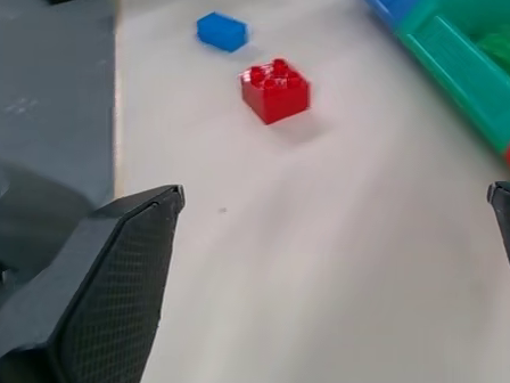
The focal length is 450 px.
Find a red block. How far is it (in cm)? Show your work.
Position in the image: (274, 90)
Opposite edges: (246, 101), (304, 78)
Apparent size = sqrt((304 - 246)^2 + (101 - 78)^2) = 62 px
Physical size ≈ 3.8 cm
Distance = focal length * physical size / apparent size = 450 * 3.8 / 62 = 27.6 cm
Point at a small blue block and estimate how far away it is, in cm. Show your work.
Position in the image: (219, 31)
Opposite edges: (197, 22), (246, 41)
Apparent size = sqrt((246 - 197)^2 + (41 - 22)^2) = 53 px
Physical size ≈ 3.6 cm
Distance = focal length * physical size / apparent size = 450 * 3.6 / 53 = 30.6 cm
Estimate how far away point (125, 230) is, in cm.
7.3
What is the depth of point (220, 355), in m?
0.174
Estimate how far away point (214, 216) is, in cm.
22.4
